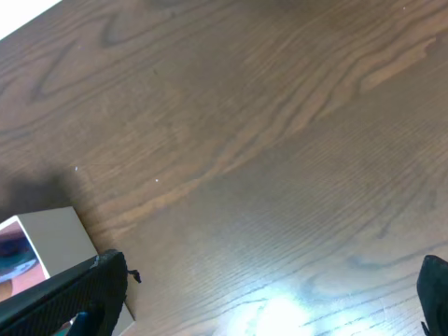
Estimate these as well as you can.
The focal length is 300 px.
### How far are the fingers' ends from the box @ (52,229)? Answer in a sentence.
It's 40.1 centimetres.

